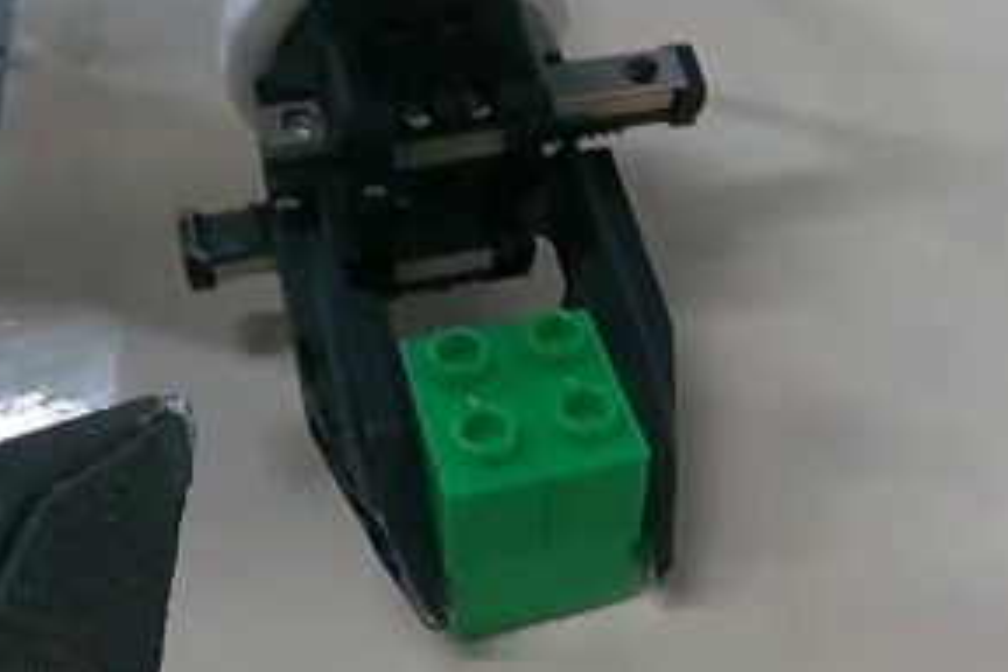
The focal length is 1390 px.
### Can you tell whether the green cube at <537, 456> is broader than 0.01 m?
yes

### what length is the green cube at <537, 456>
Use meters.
about 0.045 m

